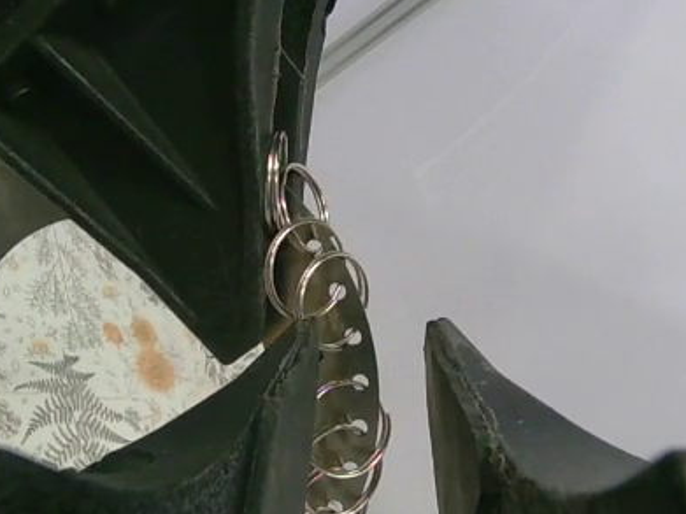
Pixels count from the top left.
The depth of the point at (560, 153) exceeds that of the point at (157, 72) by 623 millimetres.
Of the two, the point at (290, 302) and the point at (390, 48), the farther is the point at (390, 48).
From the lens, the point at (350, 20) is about 942 millimetres away.
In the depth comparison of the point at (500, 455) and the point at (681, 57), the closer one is the point at (500, 455).
